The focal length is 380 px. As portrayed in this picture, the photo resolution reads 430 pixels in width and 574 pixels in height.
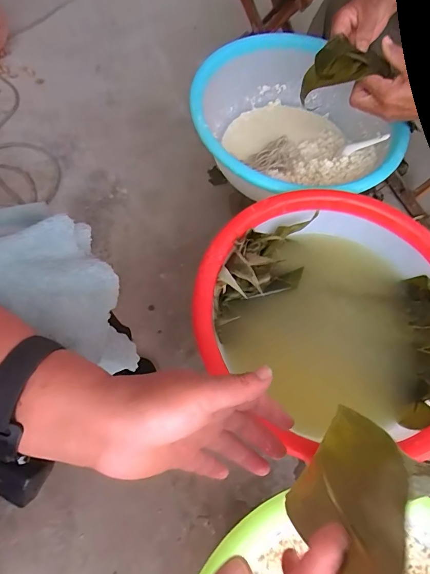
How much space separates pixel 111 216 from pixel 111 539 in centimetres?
71.6

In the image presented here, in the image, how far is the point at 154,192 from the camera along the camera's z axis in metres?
1.020

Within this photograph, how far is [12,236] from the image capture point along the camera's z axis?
311mm

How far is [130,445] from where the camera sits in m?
0.237

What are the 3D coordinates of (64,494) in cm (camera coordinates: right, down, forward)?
(-26.5, 36.6, 67.1)

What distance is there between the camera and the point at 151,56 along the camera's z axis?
136.1 centimetres

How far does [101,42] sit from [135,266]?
2.653ft

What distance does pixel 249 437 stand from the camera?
322mm

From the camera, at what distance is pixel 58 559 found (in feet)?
2.087

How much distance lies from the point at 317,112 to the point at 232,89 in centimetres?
17.7

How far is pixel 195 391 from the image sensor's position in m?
0.241

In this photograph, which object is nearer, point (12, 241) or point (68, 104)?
point (12, 241)

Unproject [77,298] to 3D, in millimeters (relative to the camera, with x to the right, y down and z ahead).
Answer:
(-121, 10, 332)

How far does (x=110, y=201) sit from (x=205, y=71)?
0.459m

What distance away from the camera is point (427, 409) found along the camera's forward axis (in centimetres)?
47.0

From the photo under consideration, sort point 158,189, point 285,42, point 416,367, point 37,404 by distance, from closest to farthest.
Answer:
1. point 37,404
2. point 416,367
3. point 285,42
4. point 158,189

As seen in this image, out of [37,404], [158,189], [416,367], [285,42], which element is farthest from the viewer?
[158,189]

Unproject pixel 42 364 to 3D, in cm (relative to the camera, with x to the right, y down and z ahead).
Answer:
(-11.0, 4.9, 24.3)

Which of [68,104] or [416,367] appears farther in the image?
[68,104]

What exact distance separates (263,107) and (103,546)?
864 mm

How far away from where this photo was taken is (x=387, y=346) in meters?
0.540

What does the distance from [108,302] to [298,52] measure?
24.80 inches

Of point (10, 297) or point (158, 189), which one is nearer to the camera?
point (10, 297)
